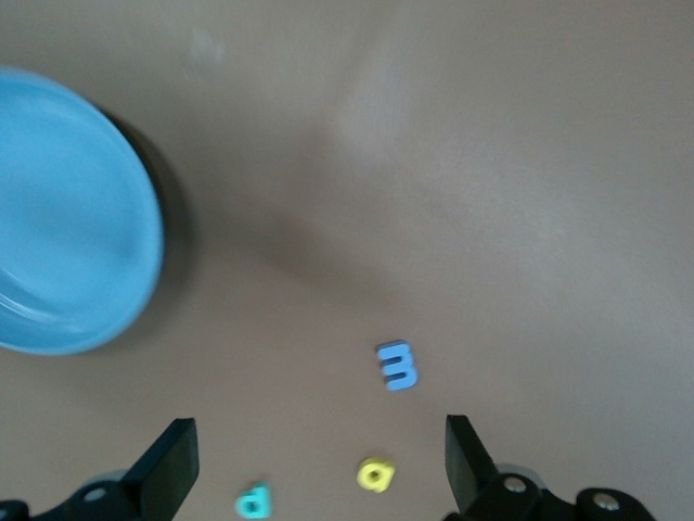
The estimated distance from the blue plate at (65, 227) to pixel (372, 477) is 13 inches.
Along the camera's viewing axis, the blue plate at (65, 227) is 13 inches out.
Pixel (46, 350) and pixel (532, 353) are 15 inches apart.
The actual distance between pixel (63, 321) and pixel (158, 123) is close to 7 inches.
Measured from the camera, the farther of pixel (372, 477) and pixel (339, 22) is pixel (372, 477).
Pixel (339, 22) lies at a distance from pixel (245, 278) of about 8 inches.
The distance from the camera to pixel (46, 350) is 13 inches.
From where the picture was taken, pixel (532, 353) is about 13 inches away.
